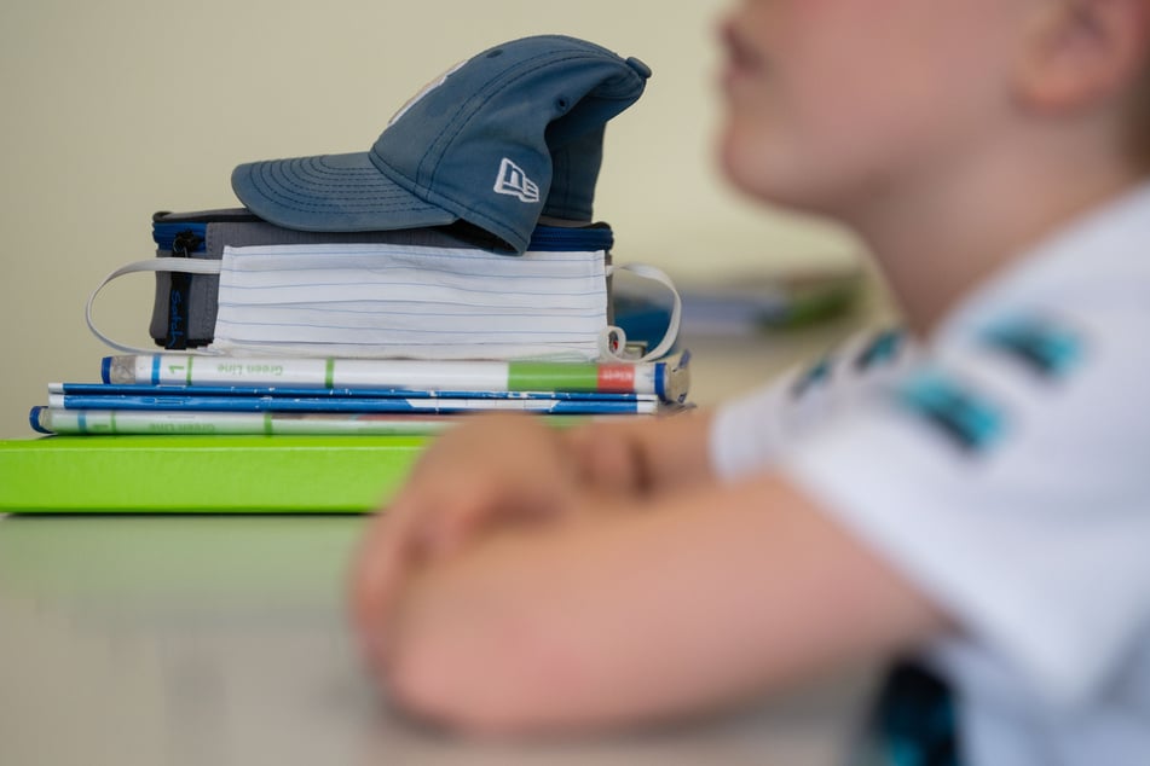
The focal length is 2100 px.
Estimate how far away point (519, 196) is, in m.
0.941
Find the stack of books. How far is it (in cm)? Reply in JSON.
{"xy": [345, 392], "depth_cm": 90.6}
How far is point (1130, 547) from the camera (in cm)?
58.7
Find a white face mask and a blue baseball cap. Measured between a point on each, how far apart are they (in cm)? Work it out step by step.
White face mask: pixel (408, 302), depth ≈ 96.6 cm
Blue baseball cap: pixel (468, 148), depth ≈ 94.6 cm
Difference in the image plane ≈ 7.5 cm
Depth difference = 96.6 − 94.6 = 2.0 cm
Distance = √(difference in the image plane² + depth difference²) = √(7.5² + 2.0²) = 7.8 cm
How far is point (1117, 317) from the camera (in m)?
0.598
